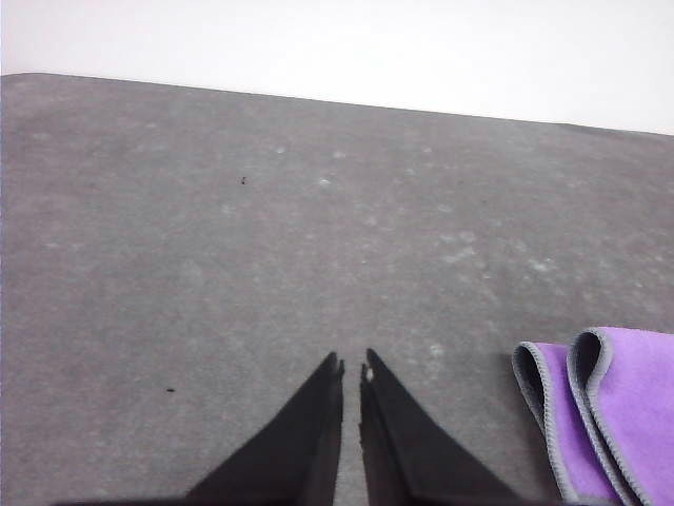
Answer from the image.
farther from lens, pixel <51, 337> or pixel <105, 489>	pixel <51, 337>
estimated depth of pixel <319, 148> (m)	0.562
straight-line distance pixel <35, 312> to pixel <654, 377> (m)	0.351
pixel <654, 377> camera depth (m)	0.255
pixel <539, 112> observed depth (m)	0.746
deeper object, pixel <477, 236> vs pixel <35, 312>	pixel <477, 236>
